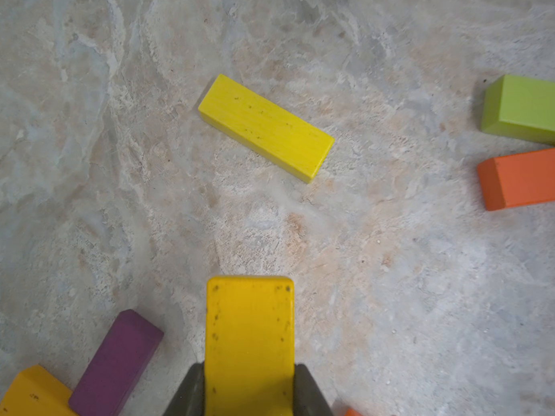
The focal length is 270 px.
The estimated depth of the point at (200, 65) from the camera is 19.6 centimetres.
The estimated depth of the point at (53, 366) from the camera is 15.6 centimetres.
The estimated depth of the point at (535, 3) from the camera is 21.2 centimetres.
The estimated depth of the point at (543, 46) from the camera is 20.7 centimetres.
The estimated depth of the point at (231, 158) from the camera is 18.4 centimetres.
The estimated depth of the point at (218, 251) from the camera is 17.3 centimetres.
